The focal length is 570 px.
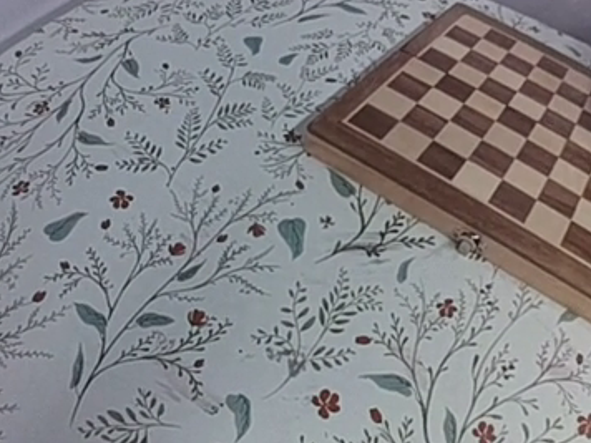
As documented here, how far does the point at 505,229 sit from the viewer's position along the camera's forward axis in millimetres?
372

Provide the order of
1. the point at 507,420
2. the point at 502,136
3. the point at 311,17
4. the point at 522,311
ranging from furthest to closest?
the point at 311,17, the point at 502,136, the point at 522,311, the point at 507,420

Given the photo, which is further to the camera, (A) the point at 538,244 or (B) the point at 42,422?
(A) the point at 538,244

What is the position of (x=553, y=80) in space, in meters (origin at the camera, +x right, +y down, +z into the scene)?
(0.248, -0.136, 0.495)

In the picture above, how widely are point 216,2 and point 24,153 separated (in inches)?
10.57

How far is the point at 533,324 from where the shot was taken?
0.356 metres

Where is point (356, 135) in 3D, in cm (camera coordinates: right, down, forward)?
(4.5, -6.4, 41.5)

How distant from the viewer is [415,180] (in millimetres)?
394

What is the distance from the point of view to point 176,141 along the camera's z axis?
43.1 cm

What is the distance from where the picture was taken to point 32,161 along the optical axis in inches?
15.97

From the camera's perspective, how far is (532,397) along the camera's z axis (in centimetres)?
32.2

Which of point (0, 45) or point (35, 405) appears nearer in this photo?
point (35, 405)

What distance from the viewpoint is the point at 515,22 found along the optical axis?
23.94 inches

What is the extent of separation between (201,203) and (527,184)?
0.241m

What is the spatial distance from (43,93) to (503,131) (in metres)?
0.392

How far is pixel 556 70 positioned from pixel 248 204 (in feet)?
1.121

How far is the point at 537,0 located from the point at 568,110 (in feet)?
0.862

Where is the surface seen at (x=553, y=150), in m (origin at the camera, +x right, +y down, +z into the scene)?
(0.212, -0.058, 0.430)

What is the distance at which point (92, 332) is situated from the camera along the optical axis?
0.326 m

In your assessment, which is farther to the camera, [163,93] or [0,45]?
[0,45]

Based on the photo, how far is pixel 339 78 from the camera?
1.632 feet

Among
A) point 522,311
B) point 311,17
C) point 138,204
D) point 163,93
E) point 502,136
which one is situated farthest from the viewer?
point 311,17

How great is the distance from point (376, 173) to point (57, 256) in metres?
0.228
